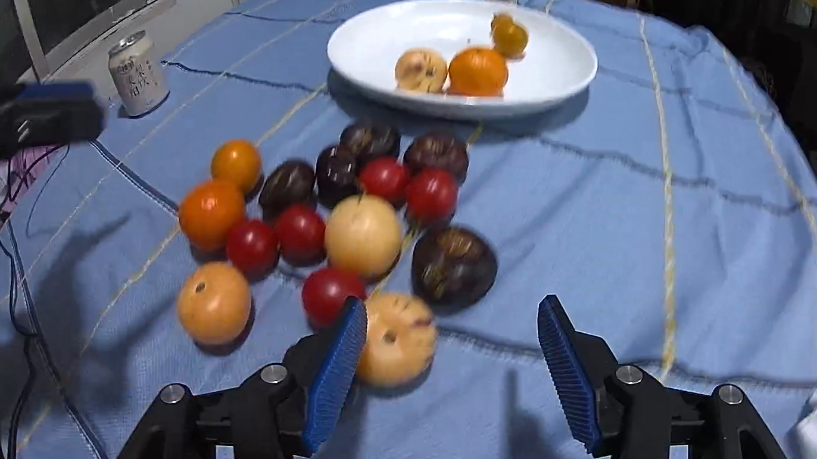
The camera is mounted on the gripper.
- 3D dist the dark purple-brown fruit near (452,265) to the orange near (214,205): 137 mm
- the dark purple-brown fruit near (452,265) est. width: 42 mm
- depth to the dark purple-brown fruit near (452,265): 172 mm
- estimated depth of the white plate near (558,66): 333 mm
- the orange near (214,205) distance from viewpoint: 174 mm
